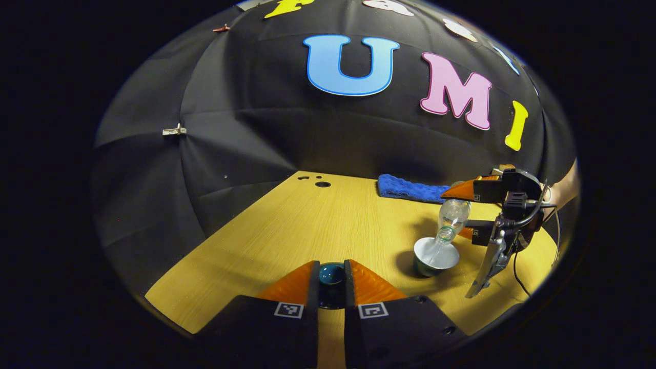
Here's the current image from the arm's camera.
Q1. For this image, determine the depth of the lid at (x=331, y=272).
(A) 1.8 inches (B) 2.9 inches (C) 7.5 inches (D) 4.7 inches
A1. D

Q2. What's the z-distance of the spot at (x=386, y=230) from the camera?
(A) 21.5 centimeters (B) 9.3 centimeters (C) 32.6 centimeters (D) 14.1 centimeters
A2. C

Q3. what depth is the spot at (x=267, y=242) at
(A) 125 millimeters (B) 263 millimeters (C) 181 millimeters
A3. B

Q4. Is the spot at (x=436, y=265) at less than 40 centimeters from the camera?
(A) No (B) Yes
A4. B

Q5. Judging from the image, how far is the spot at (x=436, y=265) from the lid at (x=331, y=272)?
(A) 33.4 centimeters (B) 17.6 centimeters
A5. B

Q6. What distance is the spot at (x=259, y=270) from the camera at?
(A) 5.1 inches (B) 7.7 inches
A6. B

